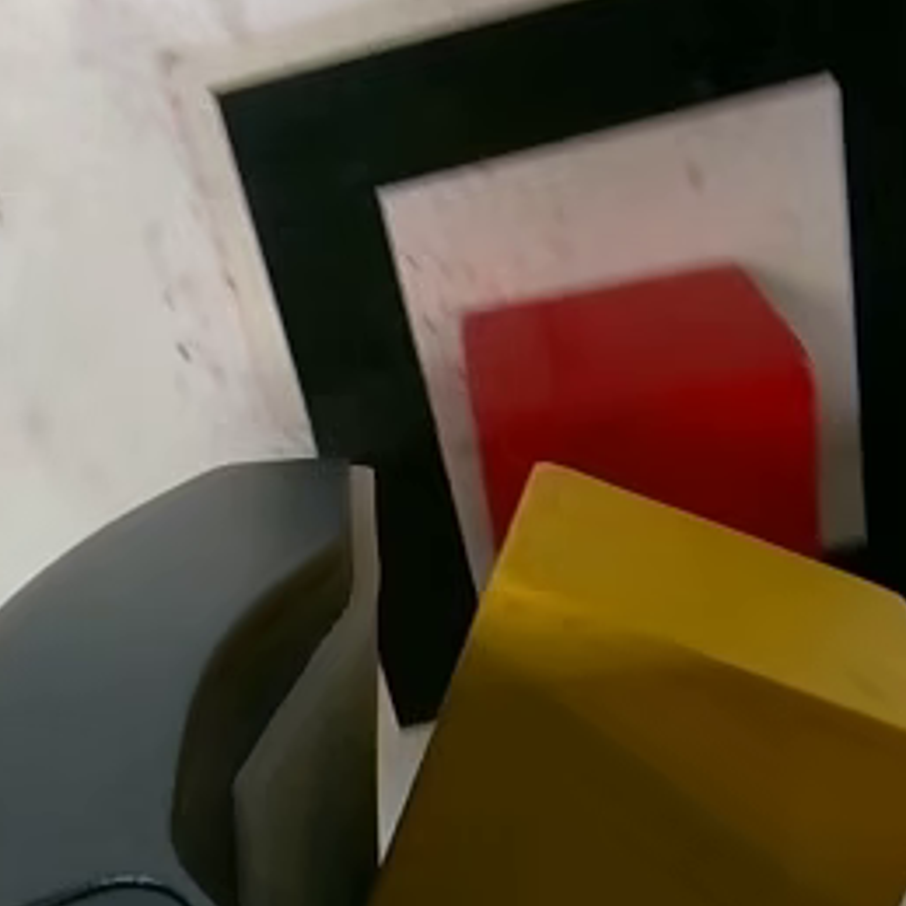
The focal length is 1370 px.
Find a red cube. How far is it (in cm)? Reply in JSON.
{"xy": [662, 386], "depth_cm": 15.9}
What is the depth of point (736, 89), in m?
0.18
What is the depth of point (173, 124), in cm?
18.0
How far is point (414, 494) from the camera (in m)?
0.21
